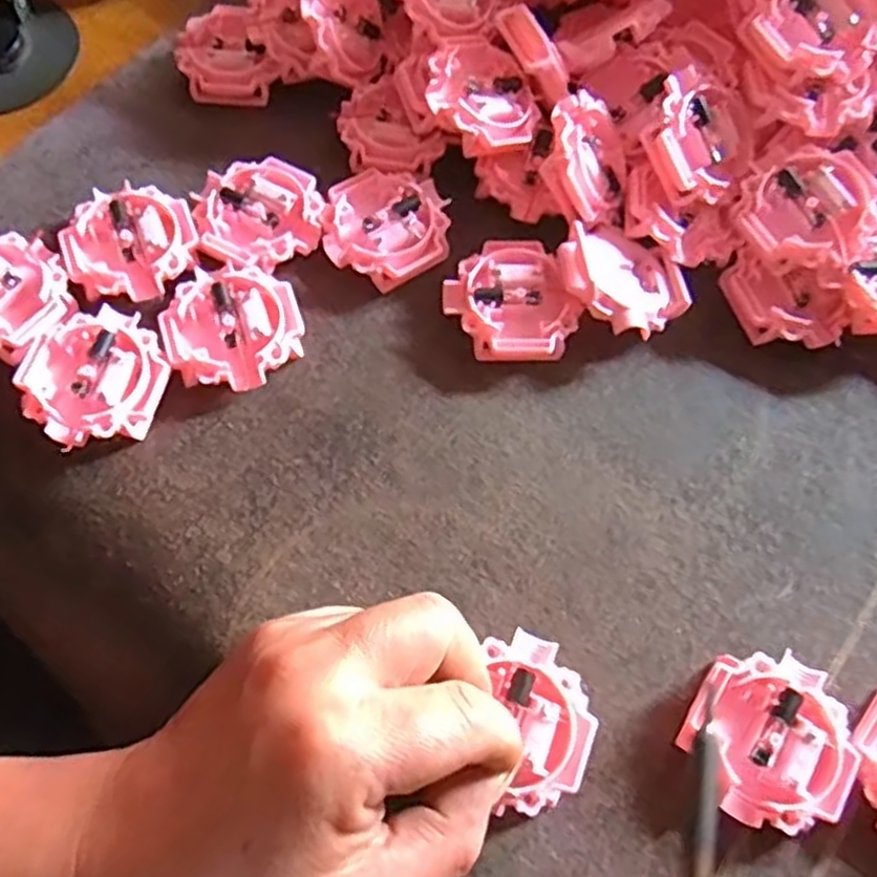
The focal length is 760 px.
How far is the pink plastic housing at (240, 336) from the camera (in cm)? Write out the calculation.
Edge pixels: (158, 326), (305, 326)
Actual size: about 5.8 cm
Size in the image = 305 - 158 = 147 px
Distance from the camera = focal length * actual size / size in the image = 760 * 5.8 / 147 = 30.0 cm
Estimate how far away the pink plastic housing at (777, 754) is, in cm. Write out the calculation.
Edge pixels: (787, 649), (787, 835)
Actual size: about 6.2 cm
Size in the image = 835 - 649 = 186 px
Distance from the camera = focal length * actual size / size in the image = 760 * 6.2 / 186 = 25.3 cm
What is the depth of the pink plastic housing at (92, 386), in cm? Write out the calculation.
Edge pixels: (13, 377), (169, 377)
Actual size: about 6.0 cm
Size in the image = 169 - 13 = 156 px
Distance from the camera = focal length * actual size / size in the image = 760 * 6.0 / 156 = 29.2 cm
